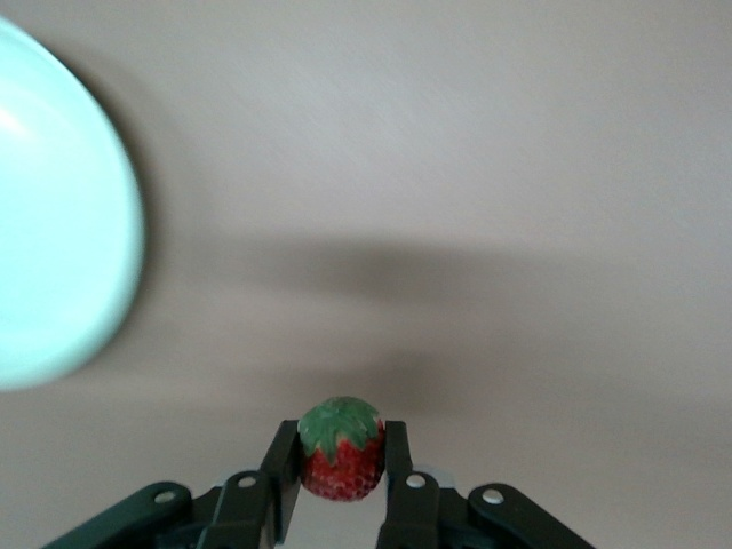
Query: The strawberry seen at (341,464) from the spot at pixel (642,405), distance?
Result: 21.7 cm
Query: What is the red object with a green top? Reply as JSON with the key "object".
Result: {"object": "strawberry"}
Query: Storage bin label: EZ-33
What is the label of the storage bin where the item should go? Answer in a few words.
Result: EZ-33
Query: the depth at the strawberry seen at (341,464)?
Result: 14.1 cm
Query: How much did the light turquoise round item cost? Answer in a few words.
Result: Can't tell from the photo.
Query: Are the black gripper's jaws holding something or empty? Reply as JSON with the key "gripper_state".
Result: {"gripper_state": "holding something"}
Query: Which is more close to camera, the spot at pixel (283,29) or the spot at pixel (190,376)?
Result: the spot at pixel (283,29)
